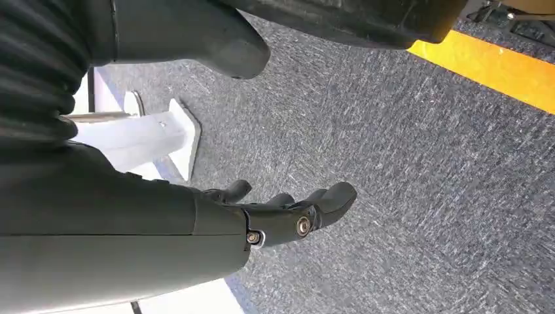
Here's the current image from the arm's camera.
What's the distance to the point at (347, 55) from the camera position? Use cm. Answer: Close to 83.9 centimeters.
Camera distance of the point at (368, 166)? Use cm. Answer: I'd say 87.8 centimeters.
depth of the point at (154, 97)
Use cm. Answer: Estimated at 188.9 centimeters.
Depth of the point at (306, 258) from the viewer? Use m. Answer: Estimated at 1.190 meters.
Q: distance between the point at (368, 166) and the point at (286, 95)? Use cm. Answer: Around 39.1 centimeters, point to point.
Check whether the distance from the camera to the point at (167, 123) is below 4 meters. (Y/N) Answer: Y
